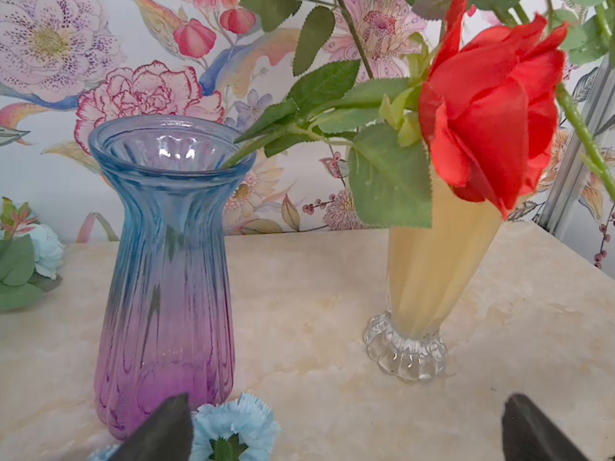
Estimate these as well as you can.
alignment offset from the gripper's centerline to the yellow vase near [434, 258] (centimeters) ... 7.5 to the right / 12.7 down
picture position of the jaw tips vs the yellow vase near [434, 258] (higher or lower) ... lower
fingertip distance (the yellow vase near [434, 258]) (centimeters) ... 27.6
